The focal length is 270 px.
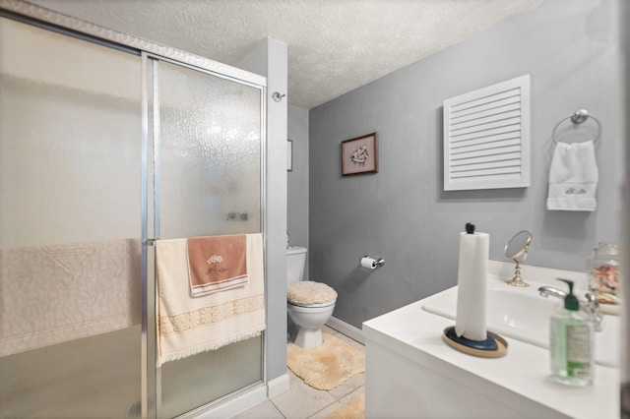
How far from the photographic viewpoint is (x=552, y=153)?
137cm

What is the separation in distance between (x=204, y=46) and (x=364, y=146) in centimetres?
137

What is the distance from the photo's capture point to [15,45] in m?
1.03

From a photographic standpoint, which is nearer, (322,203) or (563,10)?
(563,10)

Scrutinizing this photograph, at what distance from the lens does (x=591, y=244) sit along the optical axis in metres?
1.26

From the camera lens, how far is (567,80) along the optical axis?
133 centimetres

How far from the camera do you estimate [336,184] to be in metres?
2.63

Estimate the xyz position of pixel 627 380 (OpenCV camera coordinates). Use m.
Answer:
(0.23, 0.13, 0.20)

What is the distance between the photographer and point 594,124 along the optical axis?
1.25 metres

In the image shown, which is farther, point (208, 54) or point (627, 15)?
point (208, 54)

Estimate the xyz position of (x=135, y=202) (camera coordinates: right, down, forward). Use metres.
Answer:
(-0.83, -0.03, 1.26)

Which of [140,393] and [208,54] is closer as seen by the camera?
[140,393]

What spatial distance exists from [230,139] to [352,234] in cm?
137

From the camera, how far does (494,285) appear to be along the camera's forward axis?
1.36 meters

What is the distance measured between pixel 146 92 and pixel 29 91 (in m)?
0.40

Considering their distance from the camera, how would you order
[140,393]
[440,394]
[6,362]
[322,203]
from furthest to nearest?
[322,203]
[140,393]
[6,362]
[440,394]

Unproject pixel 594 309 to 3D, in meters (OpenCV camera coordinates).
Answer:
(0.74, 0.27, 0.73)

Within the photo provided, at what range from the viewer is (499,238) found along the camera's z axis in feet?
5.09

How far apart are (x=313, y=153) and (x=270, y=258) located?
1530 millimetres

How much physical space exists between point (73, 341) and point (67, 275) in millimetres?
284

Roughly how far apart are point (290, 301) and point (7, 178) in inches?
65.3

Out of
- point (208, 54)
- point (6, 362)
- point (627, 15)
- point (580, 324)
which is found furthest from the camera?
point (208, 54)

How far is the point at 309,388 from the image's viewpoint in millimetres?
1760
